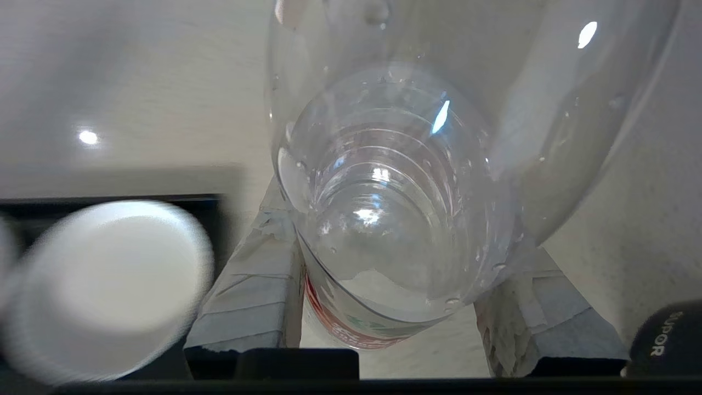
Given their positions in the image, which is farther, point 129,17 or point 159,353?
point 129,17

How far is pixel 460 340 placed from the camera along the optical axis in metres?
0.200

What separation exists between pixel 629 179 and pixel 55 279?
366 mm

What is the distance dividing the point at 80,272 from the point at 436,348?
0.658 ft

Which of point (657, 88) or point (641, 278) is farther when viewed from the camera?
point (657, 88)

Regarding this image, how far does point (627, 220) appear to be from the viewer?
23.4cm

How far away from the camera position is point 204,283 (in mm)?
199

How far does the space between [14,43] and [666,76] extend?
52.6 cm

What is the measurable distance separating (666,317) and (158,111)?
1.159ft

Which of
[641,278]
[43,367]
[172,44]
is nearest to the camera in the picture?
[43,367]

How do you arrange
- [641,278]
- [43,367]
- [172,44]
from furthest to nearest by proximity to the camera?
[172,44], [641,278], [43,367]

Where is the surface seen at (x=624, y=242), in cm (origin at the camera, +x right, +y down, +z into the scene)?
(17.8, 2.9, 22.7)

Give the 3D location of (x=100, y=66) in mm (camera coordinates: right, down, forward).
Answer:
(-191, -100, 263)

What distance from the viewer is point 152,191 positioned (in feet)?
0.753

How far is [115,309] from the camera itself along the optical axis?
182 millimetres

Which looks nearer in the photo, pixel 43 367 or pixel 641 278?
pixel 43 367

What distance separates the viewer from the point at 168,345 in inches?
6.94

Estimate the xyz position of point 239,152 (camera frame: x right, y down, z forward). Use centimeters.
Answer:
(-7.9, -3.2, 24.6)

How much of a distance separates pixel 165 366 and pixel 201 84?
0.195m

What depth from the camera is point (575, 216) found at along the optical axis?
234 mm

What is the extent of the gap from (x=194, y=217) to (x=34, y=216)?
0.094 metres

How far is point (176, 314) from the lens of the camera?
0.182m

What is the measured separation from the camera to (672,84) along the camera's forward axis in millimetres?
293
